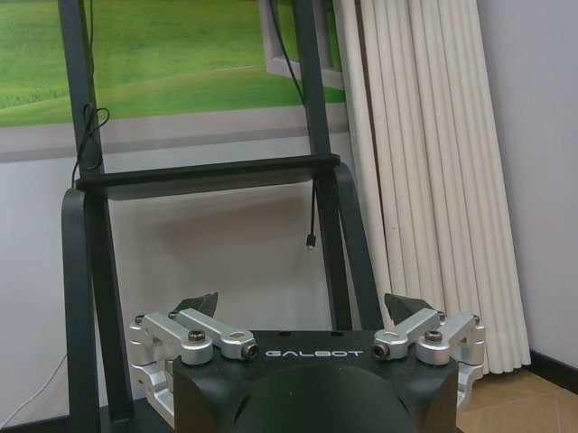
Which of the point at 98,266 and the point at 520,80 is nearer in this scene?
the point at 98,266

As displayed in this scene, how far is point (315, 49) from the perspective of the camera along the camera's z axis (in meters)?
0.853

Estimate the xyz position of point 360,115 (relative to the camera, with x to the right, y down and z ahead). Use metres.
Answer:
(0.184, -0.255, 0.856)

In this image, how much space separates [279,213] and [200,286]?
0.282 m

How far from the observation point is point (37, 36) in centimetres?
85.9

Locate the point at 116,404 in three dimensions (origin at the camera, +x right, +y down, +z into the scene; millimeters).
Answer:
(-363, 399, 752)

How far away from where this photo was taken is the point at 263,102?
0.953 metres

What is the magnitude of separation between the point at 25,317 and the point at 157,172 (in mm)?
570

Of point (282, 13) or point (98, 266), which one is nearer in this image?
point (98, 266)

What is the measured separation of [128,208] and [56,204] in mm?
169

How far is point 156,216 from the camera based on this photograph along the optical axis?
0.904 meters

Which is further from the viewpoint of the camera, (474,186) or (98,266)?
(474,186)

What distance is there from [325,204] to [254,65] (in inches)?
16.98

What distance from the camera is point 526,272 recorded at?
901 mm

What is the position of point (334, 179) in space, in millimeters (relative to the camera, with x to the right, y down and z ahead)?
(104, -83, 741)

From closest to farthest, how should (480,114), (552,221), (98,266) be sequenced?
(98,266) < (552,221) < (480,114)

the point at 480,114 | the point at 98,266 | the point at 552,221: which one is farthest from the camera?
the point at 480,114

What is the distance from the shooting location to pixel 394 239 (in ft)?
2.795

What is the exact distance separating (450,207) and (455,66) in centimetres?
35.8

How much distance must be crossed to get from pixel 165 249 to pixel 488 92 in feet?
3.026

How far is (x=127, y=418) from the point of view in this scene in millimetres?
756

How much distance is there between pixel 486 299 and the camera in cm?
88.5

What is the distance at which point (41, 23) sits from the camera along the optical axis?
33.89 inches
